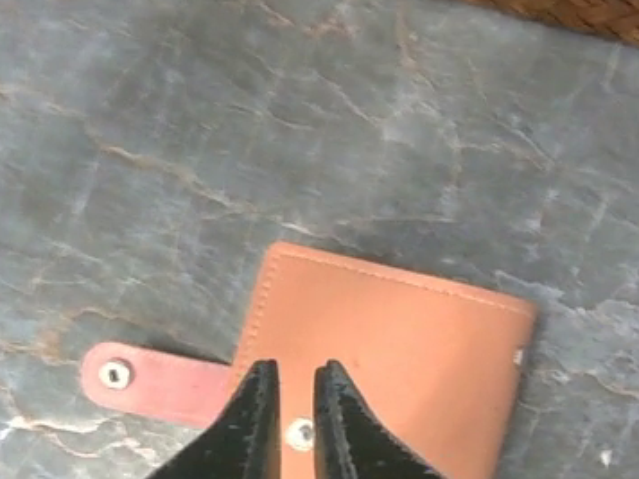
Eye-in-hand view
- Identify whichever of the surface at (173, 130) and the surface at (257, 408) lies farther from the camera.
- the surface at (173, 130)
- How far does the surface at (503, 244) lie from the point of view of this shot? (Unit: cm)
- 23.6 cm
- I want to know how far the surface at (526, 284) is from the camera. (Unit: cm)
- 23.3 cm
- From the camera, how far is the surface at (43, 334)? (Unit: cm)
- 26.2 cm
